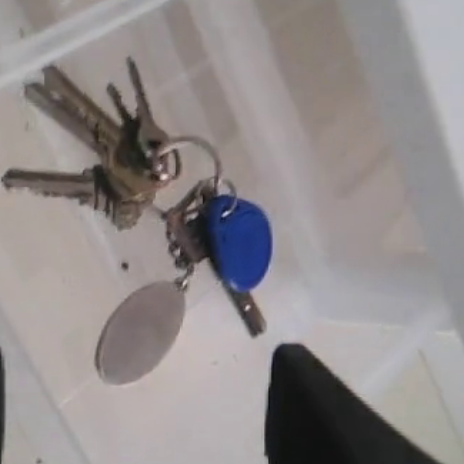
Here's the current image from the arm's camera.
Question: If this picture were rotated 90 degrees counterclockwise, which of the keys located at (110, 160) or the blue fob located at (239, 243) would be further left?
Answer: the keys

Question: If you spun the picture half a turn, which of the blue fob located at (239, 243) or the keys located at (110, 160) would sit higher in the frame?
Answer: the blue fob

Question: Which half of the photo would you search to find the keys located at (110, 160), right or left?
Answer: left

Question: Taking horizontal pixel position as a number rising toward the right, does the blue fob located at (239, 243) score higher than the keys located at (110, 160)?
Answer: yes

